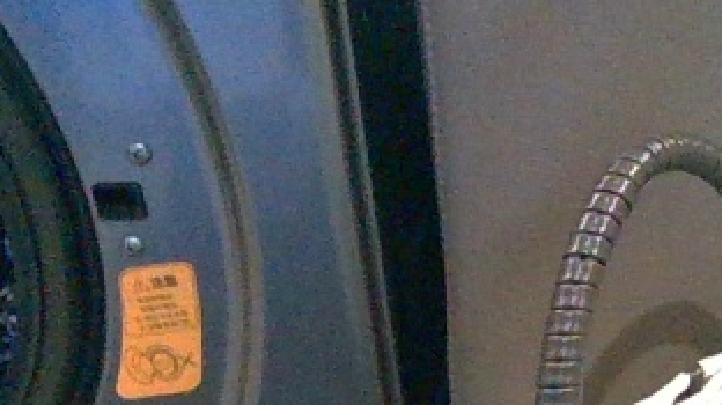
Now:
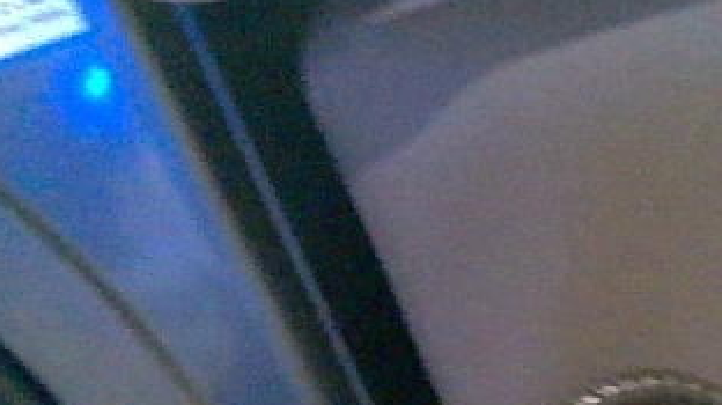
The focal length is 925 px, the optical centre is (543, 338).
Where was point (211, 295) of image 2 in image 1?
[266, 32]
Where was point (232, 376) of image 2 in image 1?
[260, 124]
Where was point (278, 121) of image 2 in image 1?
out of view
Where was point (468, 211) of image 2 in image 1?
[524, 10]
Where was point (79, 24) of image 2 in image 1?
out of view
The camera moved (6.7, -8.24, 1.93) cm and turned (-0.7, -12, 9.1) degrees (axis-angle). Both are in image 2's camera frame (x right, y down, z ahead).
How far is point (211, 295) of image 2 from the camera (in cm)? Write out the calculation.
In image 1: (266, 32)
Lens distortion: small
Corrected for the turn = (266, 32) rotated by (0.7, 12, -9.1) degrees = (423, 64)
Disparity in y = 64 - 295 = -231 px
Pixels from centre = 64 - 338 = -274 px
Depth = (focal length * move down - pixels from centre * move ahead) / disparity = (925 * (-8.24) - (-274) * 1.93) / (-231) = (-7622 - (-528.82)) / (-231) = -7093.18 / (-231) = 30.7 cm
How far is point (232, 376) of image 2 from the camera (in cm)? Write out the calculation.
In image 1: (260, 124)
Lens distortion: small
Corrected for the turn = (260, 124) rotated by (0.7, 12, -9.1) degrees = (431, 152)
Disparity in y = 152 - 376 = -224 px
Pixels from centre = 152 - 338 = -186 px
Depth = (focal length * move down - pixels from centre * move ahead) / disparity = (925 * (-8.24) - (-186) * 1.93) / (-224) = (-7622 - (-358.98)) / (-224) = -7263.02 / (-224) = 32.4 cm
